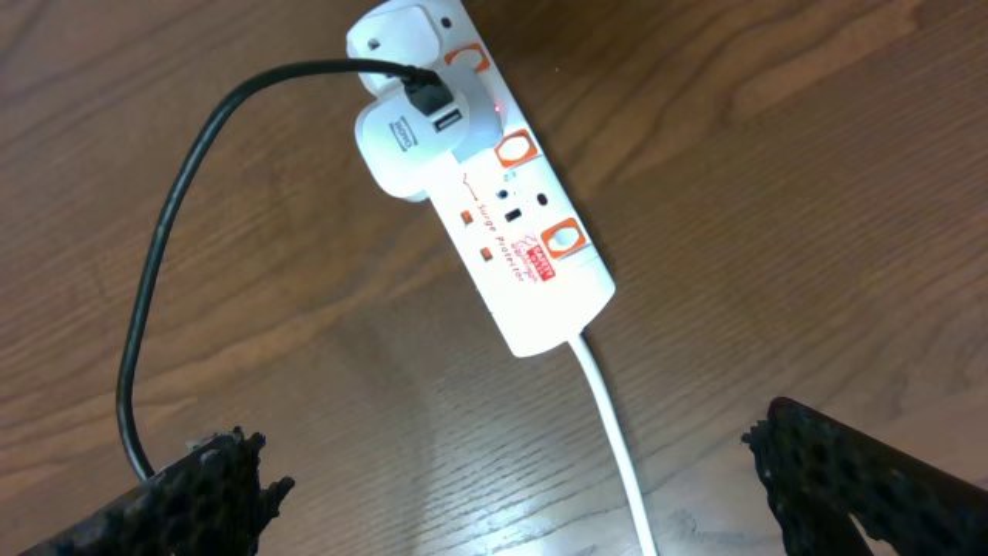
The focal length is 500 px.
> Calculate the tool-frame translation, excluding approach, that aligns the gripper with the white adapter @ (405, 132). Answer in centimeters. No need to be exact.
Left 4 cm, then up 4 cm.
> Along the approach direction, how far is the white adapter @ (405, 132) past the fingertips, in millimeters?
168 mm.
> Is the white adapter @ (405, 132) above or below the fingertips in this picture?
Above.
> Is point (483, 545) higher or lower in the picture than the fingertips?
Lower.
